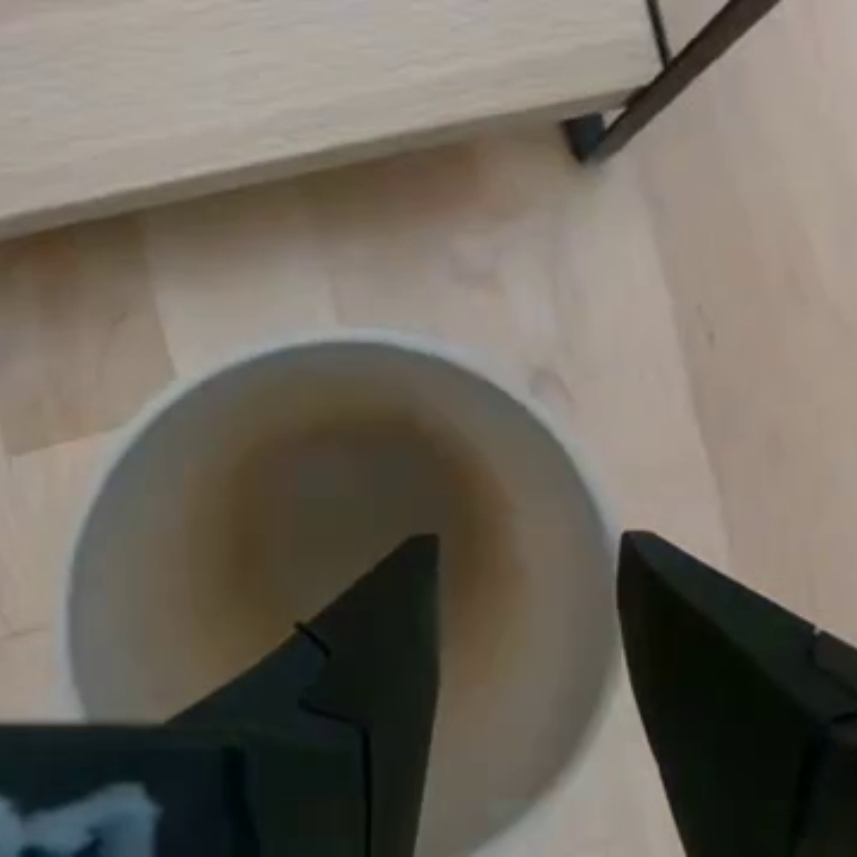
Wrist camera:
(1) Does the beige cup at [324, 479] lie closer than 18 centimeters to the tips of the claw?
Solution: Yes.
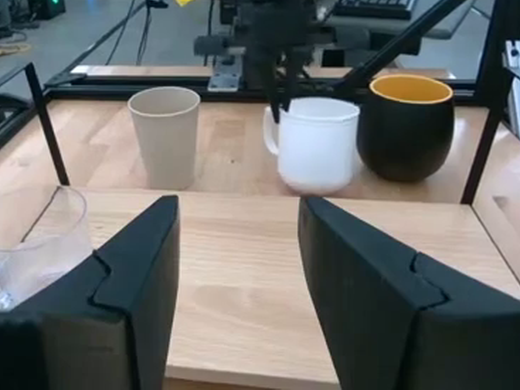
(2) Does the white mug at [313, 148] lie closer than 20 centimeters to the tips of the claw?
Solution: No.
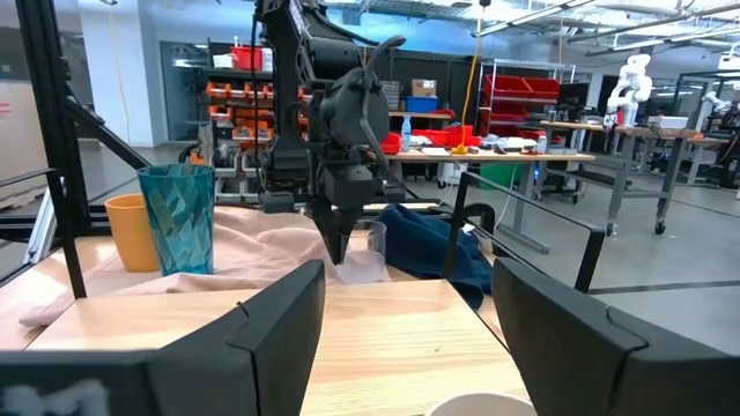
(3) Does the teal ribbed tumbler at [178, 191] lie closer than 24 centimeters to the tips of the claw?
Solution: No.
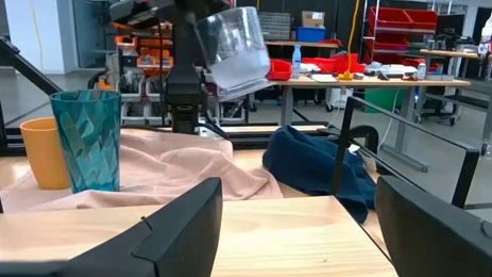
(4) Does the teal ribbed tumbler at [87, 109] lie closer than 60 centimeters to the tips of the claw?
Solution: Yes.
